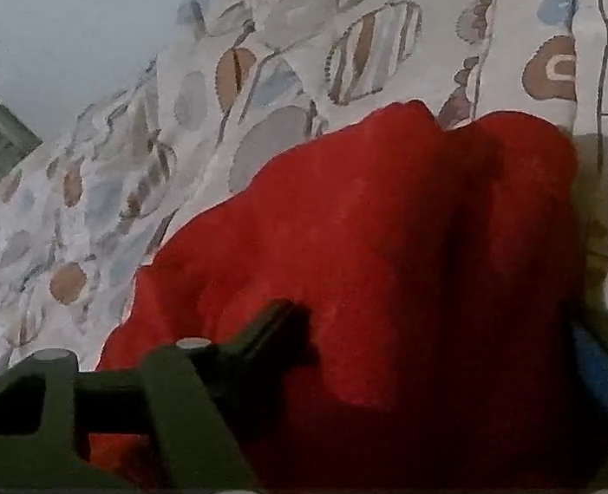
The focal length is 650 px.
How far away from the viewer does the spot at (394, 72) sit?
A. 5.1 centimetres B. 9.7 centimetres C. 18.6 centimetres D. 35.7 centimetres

D.

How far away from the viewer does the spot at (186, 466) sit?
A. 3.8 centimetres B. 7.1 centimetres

B.

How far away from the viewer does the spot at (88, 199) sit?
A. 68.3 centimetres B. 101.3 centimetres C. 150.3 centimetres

A.

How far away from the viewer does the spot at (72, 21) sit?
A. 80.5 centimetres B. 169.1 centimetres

B.

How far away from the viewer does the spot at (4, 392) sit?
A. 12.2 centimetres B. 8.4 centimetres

B.

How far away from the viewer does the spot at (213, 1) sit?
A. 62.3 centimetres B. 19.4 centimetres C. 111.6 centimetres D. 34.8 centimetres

A.

